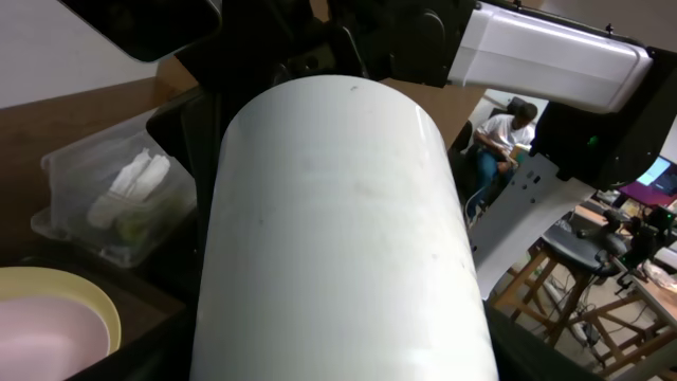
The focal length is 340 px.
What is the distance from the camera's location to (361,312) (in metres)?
0.060

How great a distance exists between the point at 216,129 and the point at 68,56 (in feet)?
2.451

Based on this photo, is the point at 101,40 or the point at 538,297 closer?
the point at 101,40

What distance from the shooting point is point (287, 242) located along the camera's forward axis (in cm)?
6.6

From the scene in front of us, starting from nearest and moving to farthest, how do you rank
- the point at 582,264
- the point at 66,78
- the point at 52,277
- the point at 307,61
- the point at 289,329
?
the point at 289,329 < the point at 307,61 < the point at 52,277 < the point at 66,78 < the point at 582,264

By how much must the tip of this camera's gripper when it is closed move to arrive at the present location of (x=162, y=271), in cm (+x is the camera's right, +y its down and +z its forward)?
(-23.5, 7.3, 35.6)

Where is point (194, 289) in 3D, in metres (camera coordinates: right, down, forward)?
(-0.195, 0.131, 0.454)

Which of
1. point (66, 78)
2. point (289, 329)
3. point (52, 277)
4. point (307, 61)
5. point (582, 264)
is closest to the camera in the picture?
point (289, 329)

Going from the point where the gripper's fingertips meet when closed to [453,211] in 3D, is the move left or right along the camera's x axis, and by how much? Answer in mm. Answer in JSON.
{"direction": "right", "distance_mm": 29}

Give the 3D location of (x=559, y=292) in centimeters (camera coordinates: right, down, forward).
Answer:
(155.6, 72.7, 243.6)

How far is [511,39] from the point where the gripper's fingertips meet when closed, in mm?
231

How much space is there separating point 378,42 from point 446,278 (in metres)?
0.168

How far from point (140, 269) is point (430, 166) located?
1.544 feet

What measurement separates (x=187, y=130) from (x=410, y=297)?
0.106 m

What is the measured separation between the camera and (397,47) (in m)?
0.206

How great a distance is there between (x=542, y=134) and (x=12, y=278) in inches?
22.67

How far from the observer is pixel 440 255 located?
72 millimetres

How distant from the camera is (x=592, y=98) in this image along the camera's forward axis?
0.282 metres

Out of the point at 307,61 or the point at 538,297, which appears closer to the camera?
the point at 307,61

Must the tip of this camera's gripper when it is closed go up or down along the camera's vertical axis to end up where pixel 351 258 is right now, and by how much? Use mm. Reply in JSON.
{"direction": "up", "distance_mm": 21}

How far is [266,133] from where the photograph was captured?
3.23 inches

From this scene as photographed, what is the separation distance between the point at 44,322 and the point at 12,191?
243mm

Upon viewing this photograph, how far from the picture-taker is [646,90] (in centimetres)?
27.8

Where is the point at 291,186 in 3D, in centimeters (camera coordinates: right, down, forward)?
(-1.0, -0.1, 7.2)

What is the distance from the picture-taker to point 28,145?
536mm

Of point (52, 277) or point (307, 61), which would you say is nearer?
point (307, 61)

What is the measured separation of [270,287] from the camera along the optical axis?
0.208 feet
